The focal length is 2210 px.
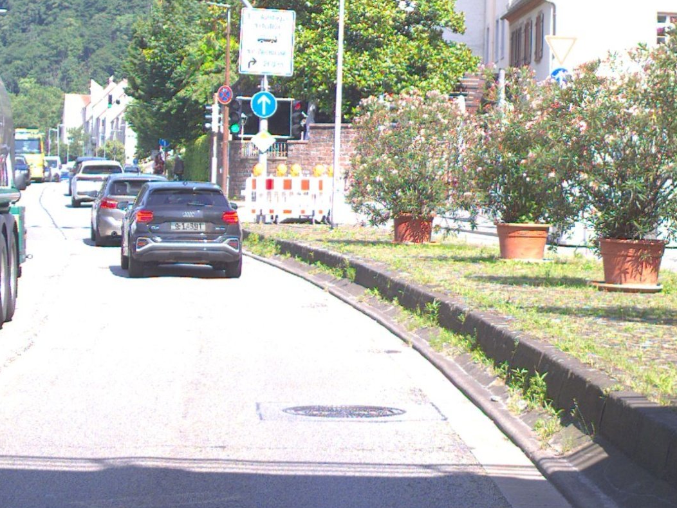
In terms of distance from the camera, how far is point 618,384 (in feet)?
43.1

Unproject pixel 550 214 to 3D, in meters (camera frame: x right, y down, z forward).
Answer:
(3.02, -0.56, 31.46)

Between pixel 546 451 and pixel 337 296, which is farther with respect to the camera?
pixel 337 296

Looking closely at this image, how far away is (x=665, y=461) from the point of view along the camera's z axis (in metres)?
10.8

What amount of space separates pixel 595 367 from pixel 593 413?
4.05ft

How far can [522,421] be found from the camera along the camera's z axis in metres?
14.5

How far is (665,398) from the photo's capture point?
12.2 metres

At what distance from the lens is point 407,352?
20.6 m

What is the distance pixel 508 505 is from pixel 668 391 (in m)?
1.83

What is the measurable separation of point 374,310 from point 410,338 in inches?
182

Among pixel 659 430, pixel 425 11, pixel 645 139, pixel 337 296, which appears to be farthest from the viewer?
pixel 425 11

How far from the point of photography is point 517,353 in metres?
17.4

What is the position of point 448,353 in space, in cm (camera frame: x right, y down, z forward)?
(100, 90, 1997)

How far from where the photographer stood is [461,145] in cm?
3754

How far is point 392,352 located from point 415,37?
52.7 m

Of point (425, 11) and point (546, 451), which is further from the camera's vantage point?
point (425, 11)

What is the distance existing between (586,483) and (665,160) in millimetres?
13880

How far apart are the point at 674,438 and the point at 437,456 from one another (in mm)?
2535

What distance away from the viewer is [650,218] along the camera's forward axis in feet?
82.8

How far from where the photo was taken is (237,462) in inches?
495

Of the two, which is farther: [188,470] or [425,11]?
[425,11]

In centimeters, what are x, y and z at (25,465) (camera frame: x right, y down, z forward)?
(-176, 118, 1242)

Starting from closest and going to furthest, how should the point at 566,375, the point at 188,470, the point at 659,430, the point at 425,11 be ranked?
the point at 659,430 → the point at 188,470 → the point at 566,375 → the point at 425,11
